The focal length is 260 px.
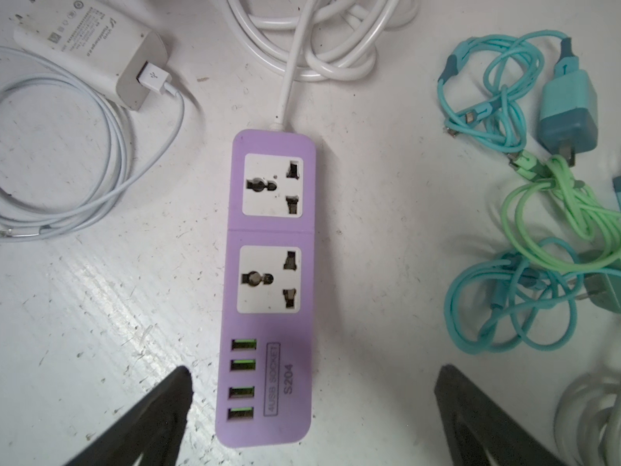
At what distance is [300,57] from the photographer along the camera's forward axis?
0.626 ft

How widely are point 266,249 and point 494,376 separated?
0.186 meters

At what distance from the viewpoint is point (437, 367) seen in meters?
0.183

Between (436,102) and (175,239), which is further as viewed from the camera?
(436,102)

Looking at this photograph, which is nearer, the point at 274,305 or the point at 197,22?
the point at 274,305

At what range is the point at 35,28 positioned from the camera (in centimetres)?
15.0

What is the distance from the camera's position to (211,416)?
0.161 m

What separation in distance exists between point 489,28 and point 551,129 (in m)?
0.102

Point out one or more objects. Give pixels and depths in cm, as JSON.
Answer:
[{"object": "purple power strip", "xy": [271, 282], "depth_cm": 14.4}]

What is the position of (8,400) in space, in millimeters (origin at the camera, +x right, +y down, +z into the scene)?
(-165, 86, 148)

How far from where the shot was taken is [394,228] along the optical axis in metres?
0.189

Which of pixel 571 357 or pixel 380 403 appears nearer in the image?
pixel 380 403

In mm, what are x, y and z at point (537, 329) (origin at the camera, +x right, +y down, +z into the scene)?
(175, 69, 197)

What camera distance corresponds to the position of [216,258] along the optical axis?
17.1 cm

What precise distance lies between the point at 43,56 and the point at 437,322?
0.966 ft

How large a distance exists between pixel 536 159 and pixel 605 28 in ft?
0.580

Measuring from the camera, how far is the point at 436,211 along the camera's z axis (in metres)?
0.195

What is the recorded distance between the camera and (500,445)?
0.064 meters
